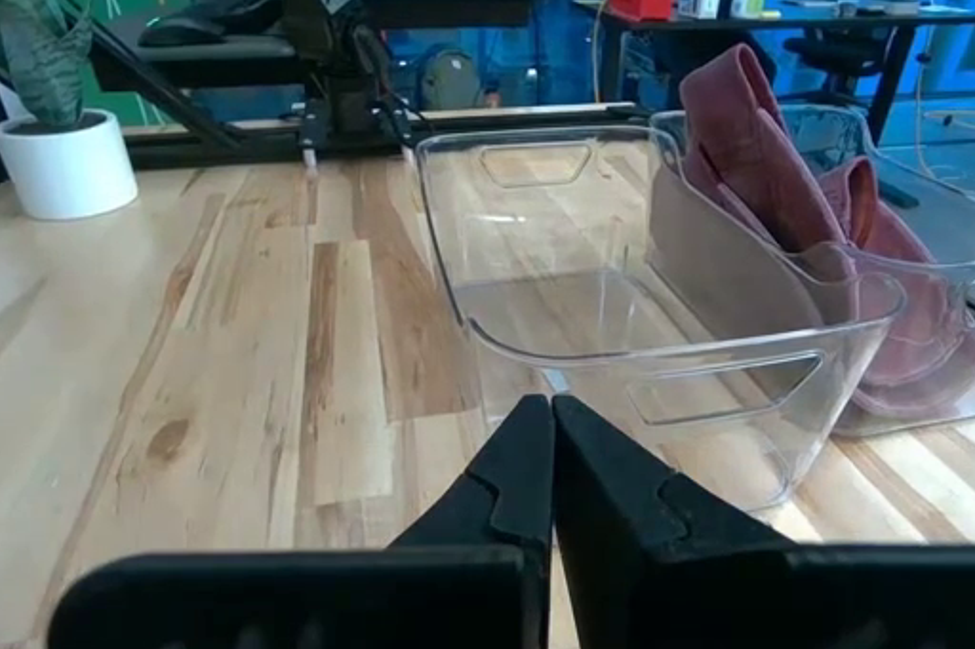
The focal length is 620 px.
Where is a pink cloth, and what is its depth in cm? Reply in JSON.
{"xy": [802, 210], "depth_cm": 30.2}
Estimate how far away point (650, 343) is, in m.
0.39
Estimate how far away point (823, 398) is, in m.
0.25
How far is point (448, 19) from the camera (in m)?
1.02
